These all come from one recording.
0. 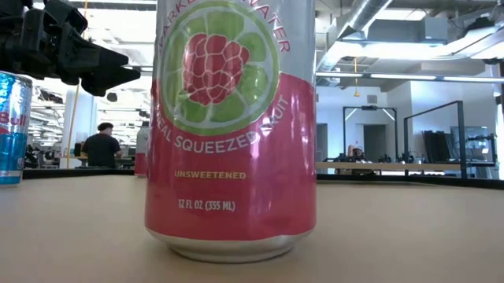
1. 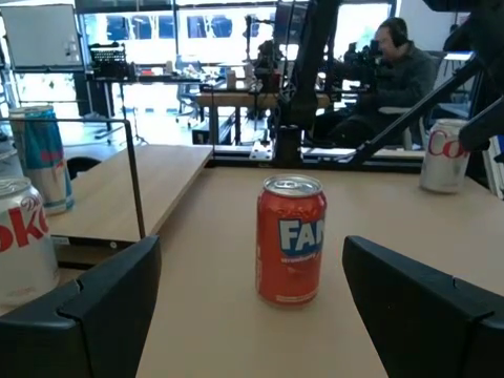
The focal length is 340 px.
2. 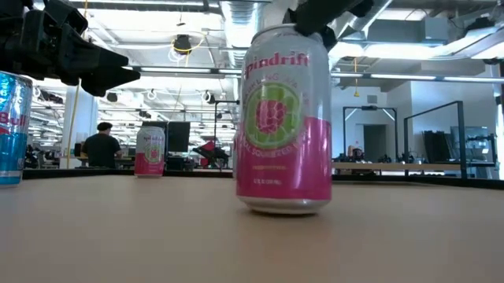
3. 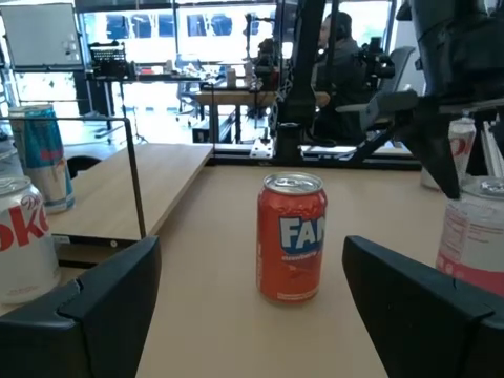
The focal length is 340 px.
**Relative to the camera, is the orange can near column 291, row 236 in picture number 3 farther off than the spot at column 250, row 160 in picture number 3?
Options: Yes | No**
No

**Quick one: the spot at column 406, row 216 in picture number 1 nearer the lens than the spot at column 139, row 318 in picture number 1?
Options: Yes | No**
No

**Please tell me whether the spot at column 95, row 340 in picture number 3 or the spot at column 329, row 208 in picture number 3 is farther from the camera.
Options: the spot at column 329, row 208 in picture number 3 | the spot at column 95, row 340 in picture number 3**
the spot at column 329, row 208 in picture number 3

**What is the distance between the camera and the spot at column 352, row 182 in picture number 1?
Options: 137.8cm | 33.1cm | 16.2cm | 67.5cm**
67.5cm

